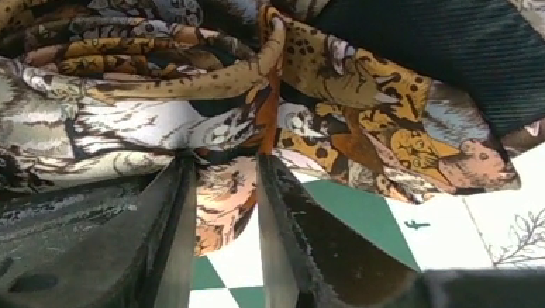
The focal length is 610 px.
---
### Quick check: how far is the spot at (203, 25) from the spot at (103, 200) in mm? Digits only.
49

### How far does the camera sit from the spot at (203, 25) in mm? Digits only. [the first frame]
147

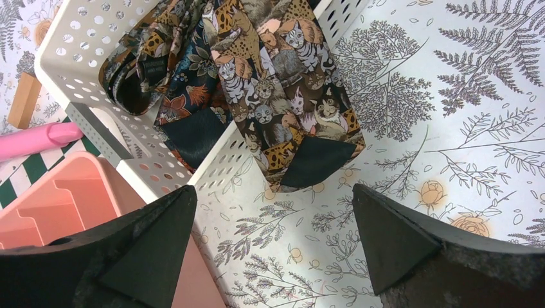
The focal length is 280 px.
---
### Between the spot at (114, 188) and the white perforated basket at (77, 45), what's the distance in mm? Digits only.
156

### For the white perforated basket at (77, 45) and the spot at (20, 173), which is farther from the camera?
spot at (20, 173)

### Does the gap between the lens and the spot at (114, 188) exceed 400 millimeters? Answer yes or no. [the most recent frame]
no

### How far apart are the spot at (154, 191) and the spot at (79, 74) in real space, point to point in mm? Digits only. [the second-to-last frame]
34

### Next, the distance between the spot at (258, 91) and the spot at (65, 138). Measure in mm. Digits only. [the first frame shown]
42

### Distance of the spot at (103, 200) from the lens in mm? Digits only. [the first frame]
130

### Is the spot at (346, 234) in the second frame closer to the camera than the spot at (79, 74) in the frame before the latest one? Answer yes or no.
no

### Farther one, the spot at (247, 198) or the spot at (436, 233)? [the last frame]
spot at (247, 198)

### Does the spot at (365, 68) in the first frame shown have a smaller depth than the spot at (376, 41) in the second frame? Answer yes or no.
yes

